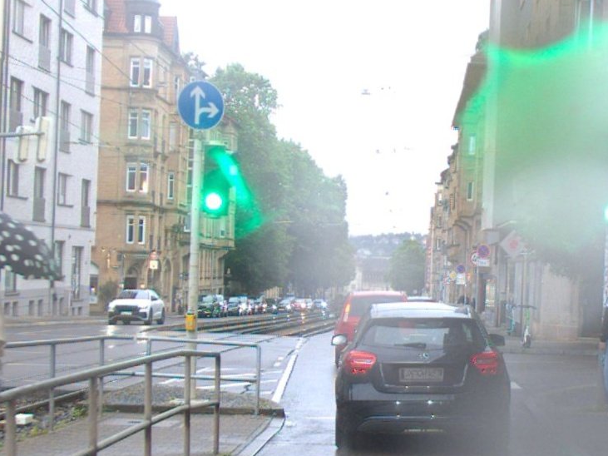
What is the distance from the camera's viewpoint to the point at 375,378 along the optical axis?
41.9 feet

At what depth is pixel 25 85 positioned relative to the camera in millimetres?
65102

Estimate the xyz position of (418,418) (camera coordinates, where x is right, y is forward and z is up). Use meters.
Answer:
(1.09, 12.67, -1.72)

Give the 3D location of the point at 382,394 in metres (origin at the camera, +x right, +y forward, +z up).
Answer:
(0.75, 12.79, -1.51)

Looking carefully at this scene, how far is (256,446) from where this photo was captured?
13.5 m

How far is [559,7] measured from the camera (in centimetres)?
4375

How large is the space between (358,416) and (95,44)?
68.0 meters

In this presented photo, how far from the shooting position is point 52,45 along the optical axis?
228 feet

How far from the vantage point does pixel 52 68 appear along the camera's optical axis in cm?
6951

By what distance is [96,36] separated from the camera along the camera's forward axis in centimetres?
7857

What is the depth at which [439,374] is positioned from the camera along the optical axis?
12.7m

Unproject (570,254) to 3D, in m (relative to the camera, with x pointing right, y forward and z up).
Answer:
(7.33, 36.41, -0.67)

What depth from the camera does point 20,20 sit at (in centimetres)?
6449
